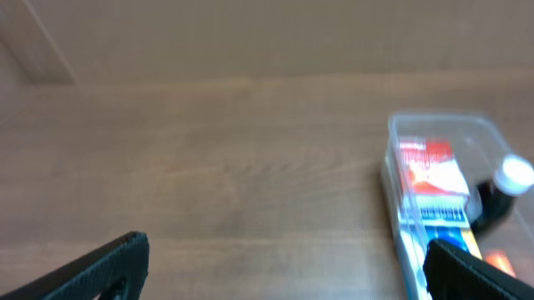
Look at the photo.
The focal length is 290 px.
Measured against the claw, the white cap lies right.
The white cap lies ahead of the gripper tips, along the gripper axis, by 17.8 cm.
